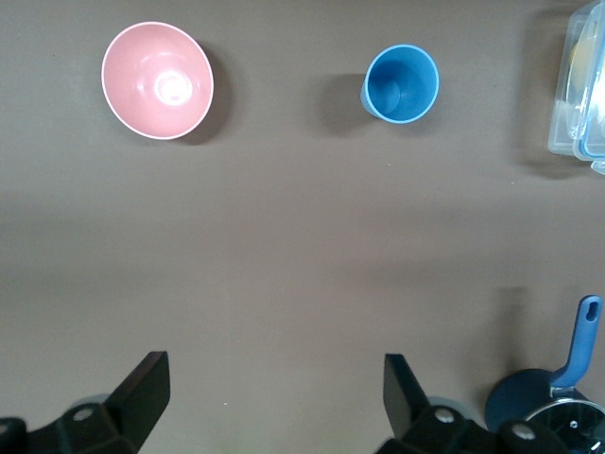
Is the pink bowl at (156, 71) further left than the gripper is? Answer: yes
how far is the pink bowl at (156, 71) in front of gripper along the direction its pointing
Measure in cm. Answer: Approximately 34.3 cm.
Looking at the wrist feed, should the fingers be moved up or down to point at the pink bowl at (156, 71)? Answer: Camera frame says up.
